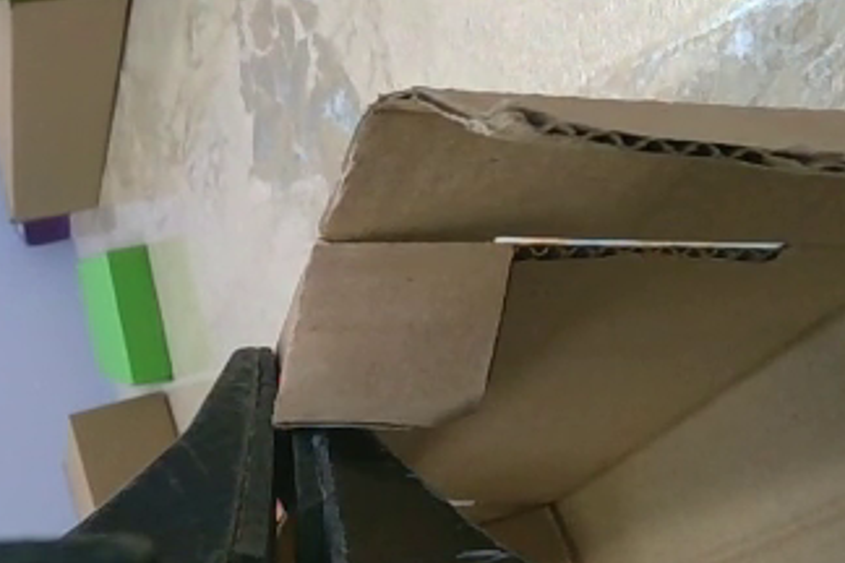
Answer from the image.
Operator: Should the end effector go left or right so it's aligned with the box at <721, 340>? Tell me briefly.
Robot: Aligning the TCP with the box at <721, 340> requires a shift to the right.
